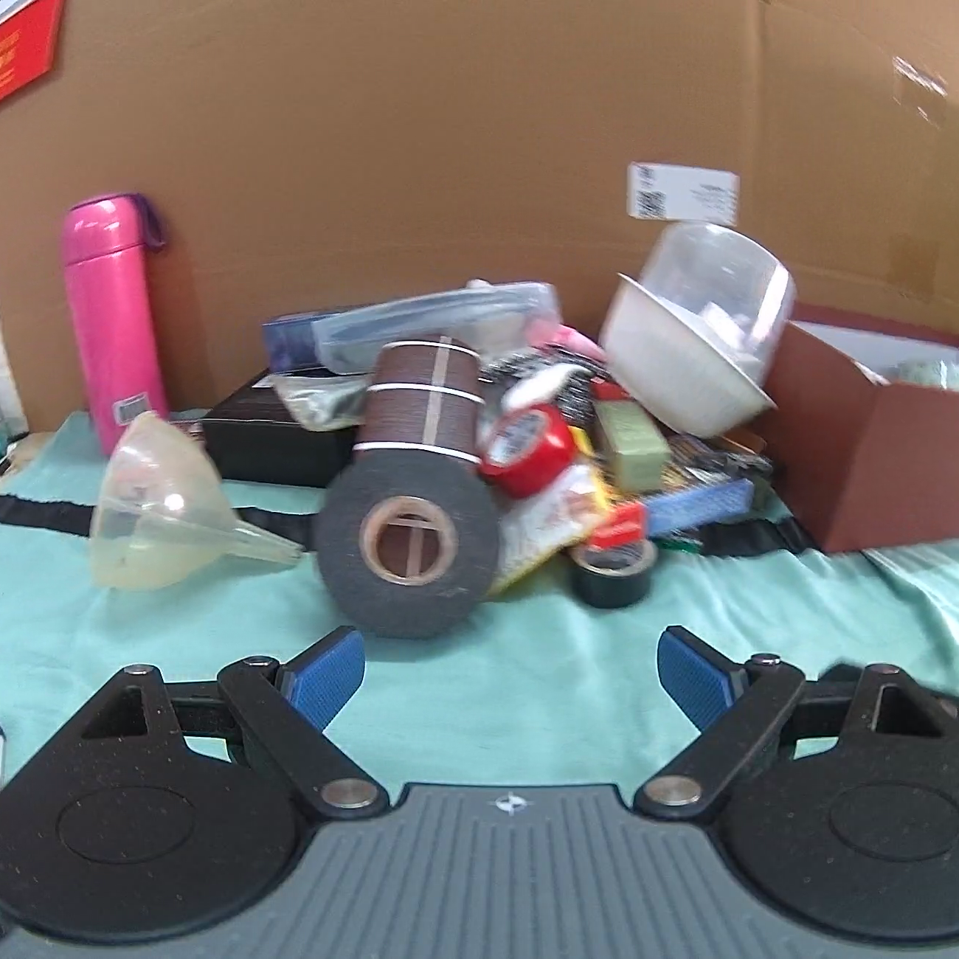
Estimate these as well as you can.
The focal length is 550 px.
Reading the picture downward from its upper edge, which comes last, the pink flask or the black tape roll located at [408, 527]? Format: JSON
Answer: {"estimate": "the black tape roll"}
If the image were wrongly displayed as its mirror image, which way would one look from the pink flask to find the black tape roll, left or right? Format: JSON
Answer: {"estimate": "left"}
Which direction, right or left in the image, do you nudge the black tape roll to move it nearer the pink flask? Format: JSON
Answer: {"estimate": "left"}
